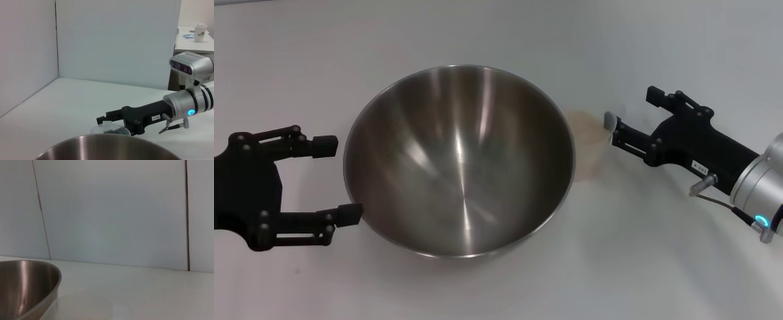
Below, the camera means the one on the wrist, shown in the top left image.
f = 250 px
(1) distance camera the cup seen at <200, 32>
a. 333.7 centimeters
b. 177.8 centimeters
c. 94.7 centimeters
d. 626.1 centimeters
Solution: b
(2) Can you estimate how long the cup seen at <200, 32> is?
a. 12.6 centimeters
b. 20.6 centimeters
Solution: a
